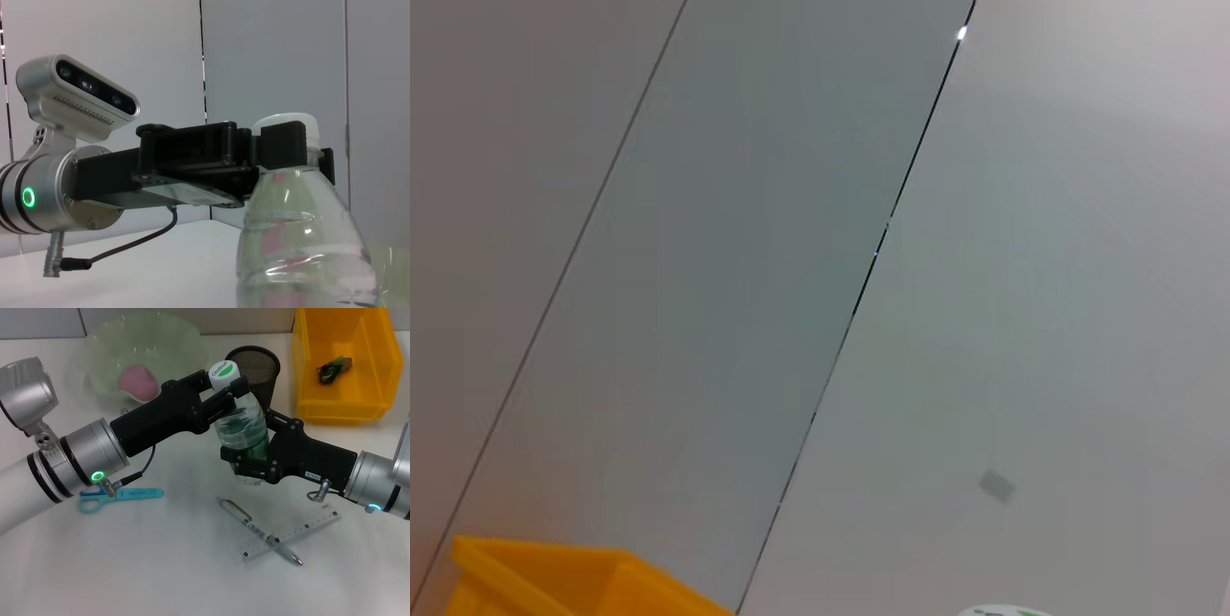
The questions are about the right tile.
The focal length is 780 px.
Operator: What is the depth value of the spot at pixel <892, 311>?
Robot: Close to 81.9 cm.
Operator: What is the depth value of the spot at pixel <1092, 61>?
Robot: Close to 82.3 cm.
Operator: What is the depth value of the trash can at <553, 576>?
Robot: Close to 47.1 cm.
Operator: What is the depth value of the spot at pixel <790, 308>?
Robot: Close to 71.1 cm.
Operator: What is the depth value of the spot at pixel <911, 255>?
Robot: Close to 82.7 cm.
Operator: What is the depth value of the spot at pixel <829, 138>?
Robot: Close to 68.7 cm.
